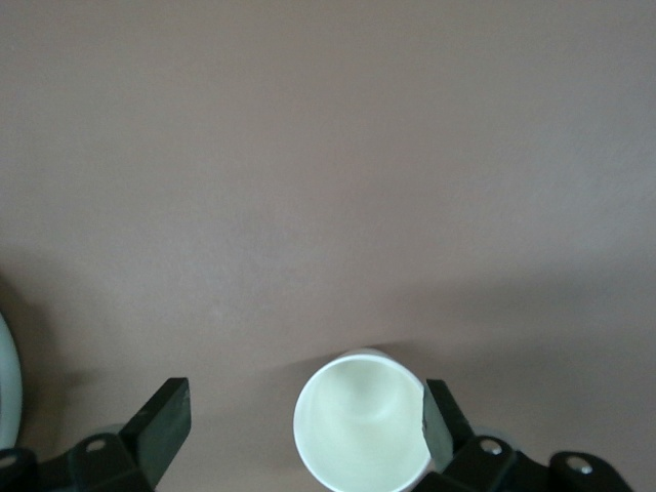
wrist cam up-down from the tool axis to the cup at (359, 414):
6.9 cm down.
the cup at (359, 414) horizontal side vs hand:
Right.
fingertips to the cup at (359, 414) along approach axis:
12.1 cm.
